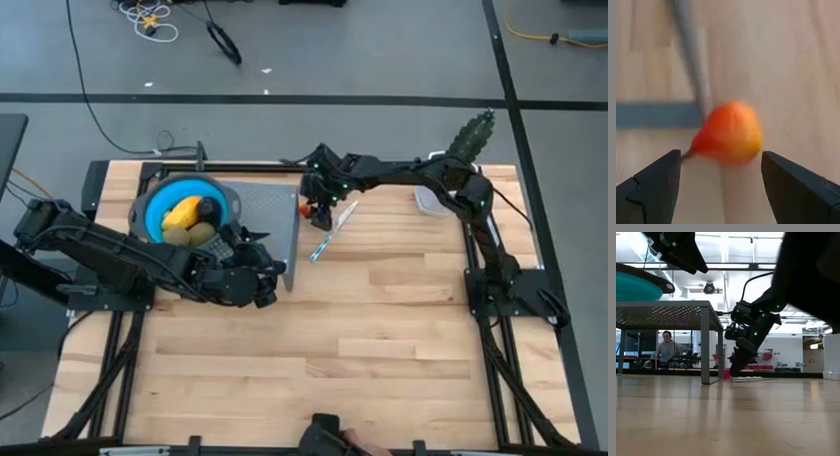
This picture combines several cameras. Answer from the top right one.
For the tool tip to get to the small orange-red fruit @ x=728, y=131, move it zero centimetres to the right, one centimetre up and one centimetre forward.
